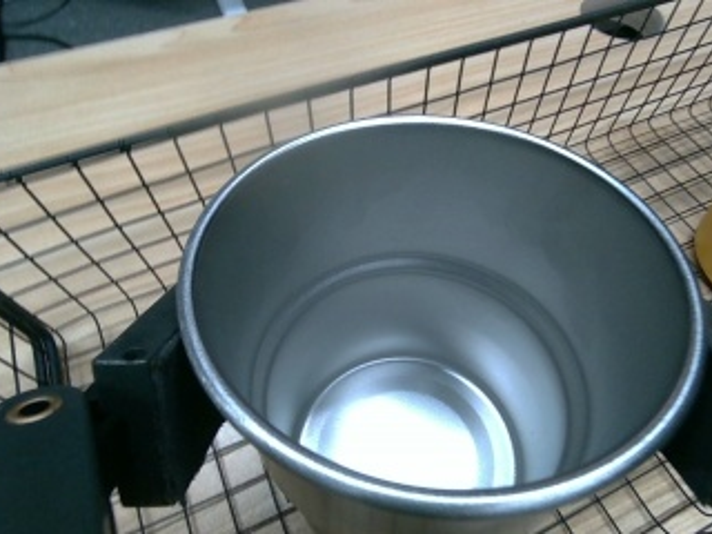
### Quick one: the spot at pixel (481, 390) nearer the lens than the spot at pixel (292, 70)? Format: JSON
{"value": true}

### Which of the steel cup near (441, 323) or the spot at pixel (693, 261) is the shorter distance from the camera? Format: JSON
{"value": "steel cup near (441, 323)"}

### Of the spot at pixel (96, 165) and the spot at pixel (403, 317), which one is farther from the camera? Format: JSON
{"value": "spot at pixel (96, 165)"}

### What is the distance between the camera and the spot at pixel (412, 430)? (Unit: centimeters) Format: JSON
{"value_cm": 11.7}

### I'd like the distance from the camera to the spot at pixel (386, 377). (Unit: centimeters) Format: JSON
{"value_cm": 12.8}

